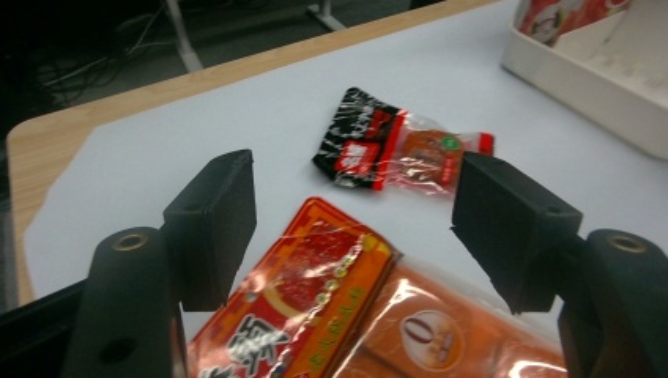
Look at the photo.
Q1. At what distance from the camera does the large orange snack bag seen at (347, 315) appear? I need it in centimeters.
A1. Depth: 22 cm.

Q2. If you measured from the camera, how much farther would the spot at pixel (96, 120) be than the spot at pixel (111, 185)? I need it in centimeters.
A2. About 7 cm.

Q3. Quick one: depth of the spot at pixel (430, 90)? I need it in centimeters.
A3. 40 cm, roughly.

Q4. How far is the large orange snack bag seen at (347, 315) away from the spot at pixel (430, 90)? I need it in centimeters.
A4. Straight line: 29 cm.

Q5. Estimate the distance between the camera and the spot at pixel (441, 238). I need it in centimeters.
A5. About 27 cm.

